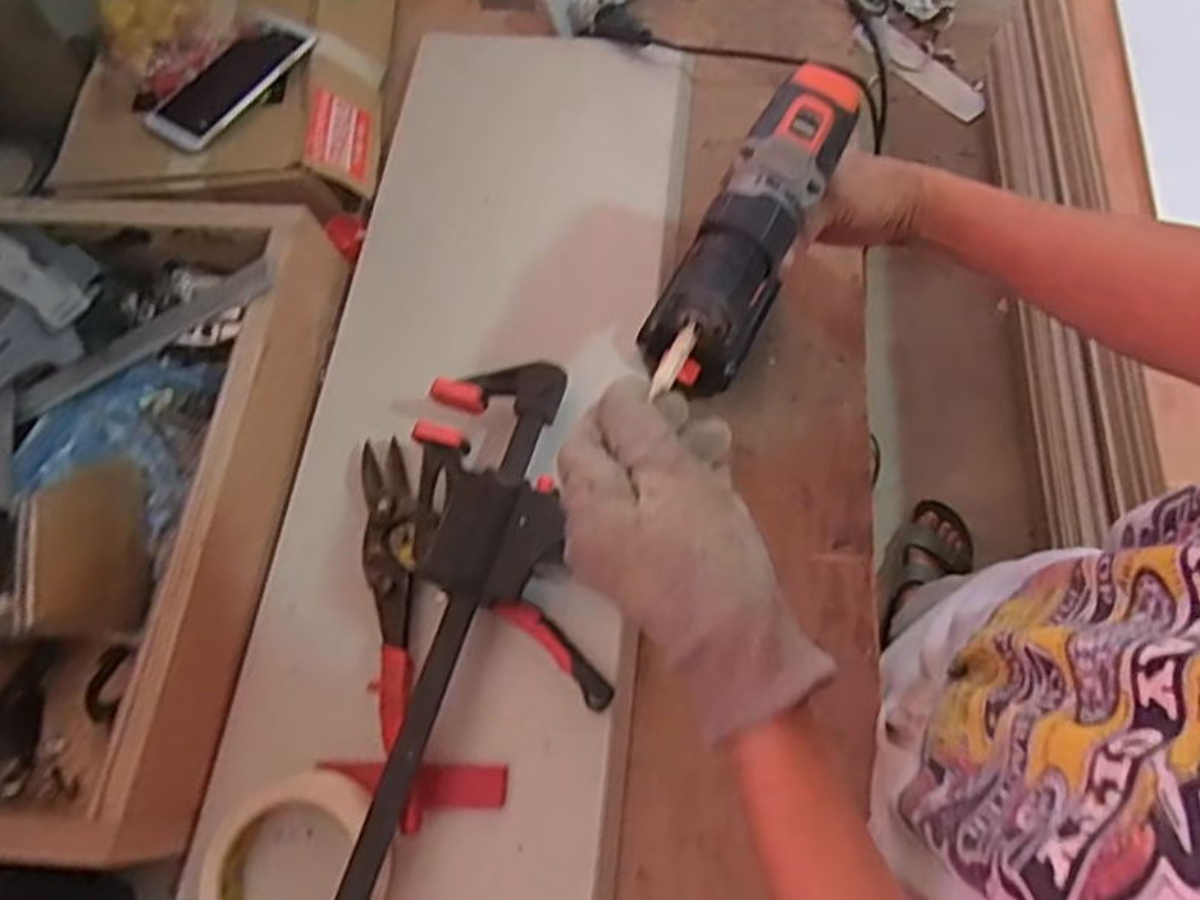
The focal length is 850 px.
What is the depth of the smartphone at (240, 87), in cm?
70.7
